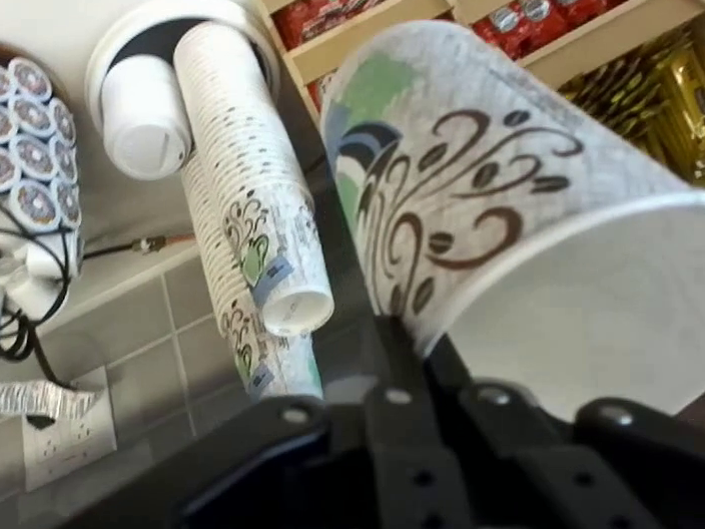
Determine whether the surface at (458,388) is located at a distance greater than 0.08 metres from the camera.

Yes

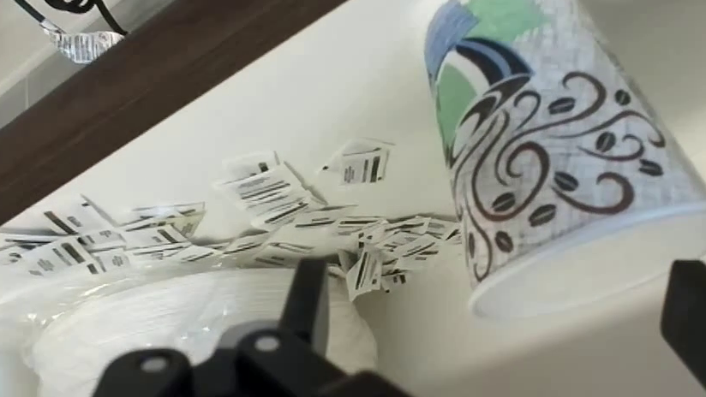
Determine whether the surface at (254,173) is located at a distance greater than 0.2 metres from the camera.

Yes

